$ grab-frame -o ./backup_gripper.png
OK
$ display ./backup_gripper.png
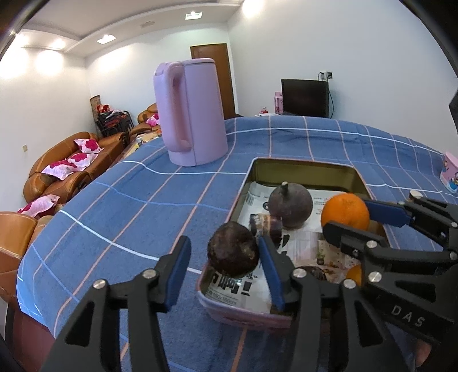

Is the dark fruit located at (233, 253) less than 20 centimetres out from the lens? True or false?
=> True
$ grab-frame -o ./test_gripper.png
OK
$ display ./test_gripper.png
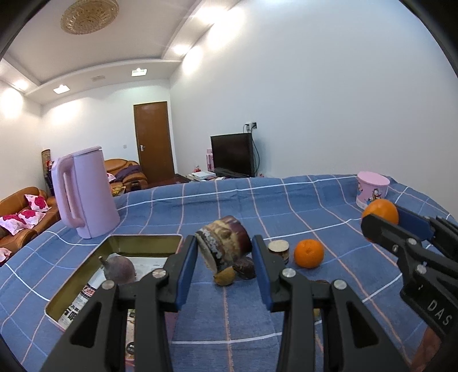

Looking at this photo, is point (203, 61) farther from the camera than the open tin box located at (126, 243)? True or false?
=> True
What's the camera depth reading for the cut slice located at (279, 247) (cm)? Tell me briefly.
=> About 23.3 centimetres from the camera.
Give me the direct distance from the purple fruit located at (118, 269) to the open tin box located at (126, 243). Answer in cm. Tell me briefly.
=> 8.5 centimetres
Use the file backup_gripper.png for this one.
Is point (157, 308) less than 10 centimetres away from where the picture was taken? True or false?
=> True
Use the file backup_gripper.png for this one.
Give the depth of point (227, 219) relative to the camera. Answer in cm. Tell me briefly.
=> I'd say 14.2 centimetres.
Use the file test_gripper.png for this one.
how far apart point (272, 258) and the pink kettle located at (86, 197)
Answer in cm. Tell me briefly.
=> The distance is about 41.2 centimetres.
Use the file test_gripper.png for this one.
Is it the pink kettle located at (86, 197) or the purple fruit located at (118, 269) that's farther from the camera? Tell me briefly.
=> That's the pink kettle.
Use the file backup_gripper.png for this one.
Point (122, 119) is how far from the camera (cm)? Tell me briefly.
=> Around 302.3 centimetres.
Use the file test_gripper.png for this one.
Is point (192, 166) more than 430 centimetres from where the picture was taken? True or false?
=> False
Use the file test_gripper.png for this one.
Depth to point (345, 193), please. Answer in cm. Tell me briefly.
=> Somewhere near 41.5 centimetres.
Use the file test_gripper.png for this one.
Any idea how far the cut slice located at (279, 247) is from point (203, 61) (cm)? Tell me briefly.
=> Looks like 288.6 centimetres.
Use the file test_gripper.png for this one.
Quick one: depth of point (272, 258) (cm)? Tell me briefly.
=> Maybe 9.0 centimetres.
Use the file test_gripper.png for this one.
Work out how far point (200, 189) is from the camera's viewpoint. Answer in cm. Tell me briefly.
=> Estimated at 45.2 centimetres.
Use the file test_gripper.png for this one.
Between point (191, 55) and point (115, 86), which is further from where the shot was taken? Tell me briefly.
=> The more distant is point (115, 86).
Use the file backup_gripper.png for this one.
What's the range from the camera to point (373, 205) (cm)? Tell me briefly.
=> About 11.0 centimetres.
